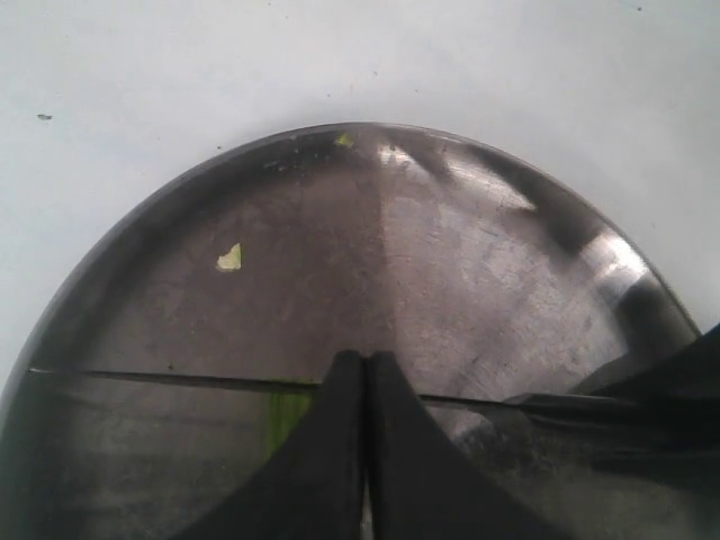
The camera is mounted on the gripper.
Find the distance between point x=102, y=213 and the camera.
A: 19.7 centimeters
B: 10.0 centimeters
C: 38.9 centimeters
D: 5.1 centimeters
A
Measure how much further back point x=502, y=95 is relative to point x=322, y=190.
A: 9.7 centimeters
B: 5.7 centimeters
B
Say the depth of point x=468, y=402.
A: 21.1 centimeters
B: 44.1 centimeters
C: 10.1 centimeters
A
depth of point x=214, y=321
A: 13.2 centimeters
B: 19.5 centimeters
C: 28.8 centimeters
B
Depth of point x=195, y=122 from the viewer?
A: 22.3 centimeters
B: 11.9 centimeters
A
